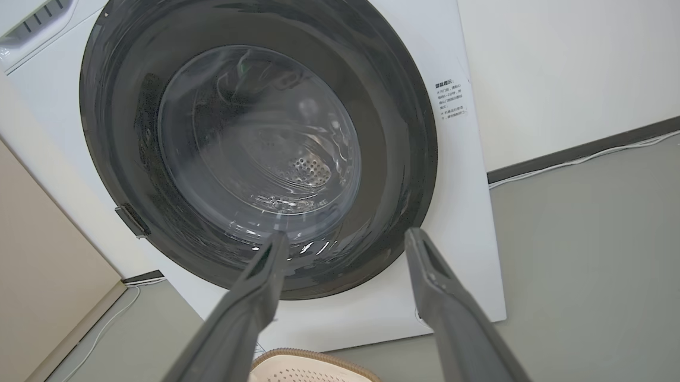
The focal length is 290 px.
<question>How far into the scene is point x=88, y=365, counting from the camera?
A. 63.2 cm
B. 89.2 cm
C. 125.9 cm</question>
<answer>B</answer>
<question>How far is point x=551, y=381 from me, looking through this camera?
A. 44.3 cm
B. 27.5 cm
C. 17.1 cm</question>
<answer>A</answer>
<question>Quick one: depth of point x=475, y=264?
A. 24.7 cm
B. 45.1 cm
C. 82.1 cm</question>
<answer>B</answer>
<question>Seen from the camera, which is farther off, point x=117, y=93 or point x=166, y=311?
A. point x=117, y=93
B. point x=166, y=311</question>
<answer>B</answer>
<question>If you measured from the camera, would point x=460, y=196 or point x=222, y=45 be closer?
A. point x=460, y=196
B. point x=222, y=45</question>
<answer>B</answer>
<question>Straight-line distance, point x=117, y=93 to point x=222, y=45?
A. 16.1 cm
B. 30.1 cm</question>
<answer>A</answer>
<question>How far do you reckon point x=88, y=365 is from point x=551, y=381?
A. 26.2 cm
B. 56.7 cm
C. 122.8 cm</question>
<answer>C</answer>
